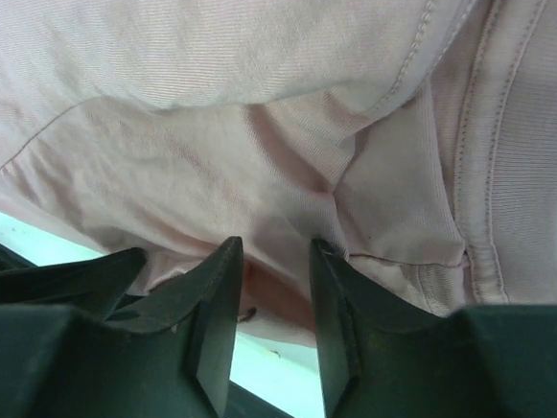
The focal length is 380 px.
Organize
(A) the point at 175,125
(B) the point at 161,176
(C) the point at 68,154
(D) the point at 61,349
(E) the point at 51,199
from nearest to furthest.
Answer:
1. (D) the point at 61,349
2. (A) the point at 175,125
3. (B) the point at 161,176
4. (C) the point at 68,154
5. (E) the point at 51,199

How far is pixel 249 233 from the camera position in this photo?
0.162 metres

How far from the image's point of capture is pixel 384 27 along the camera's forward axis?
7.3 centimetres

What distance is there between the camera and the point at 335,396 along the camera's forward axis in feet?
0.295

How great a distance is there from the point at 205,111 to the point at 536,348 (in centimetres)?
12.5

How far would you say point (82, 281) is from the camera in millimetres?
212

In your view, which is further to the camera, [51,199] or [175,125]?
[51,199]

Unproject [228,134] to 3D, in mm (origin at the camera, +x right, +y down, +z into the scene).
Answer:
(-18, -27, 136)

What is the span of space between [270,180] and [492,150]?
70 millimetres

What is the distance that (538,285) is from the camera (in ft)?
0.400

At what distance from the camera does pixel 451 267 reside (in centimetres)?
12.7

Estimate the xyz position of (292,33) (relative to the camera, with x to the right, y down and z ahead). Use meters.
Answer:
(0.003, -0.038, 0.081)

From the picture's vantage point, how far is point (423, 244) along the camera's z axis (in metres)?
0.127

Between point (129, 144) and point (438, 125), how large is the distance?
12.5cm

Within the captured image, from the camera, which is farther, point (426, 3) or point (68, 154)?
point (68, 154)

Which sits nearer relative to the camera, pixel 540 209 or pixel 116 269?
pixel 540 209

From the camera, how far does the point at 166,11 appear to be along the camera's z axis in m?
0.095

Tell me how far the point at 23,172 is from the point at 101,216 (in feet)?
0.153

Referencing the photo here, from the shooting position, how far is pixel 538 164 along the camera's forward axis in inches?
3.91

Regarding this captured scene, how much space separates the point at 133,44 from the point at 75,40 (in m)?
0.028

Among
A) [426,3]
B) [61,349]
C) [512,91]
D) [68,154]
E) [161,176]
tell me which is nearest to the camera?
[61,349]

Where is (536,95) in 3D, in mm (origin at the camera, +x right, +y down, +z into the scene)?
(64, -28, 92)

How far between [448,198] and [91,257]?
30.7 centimetres
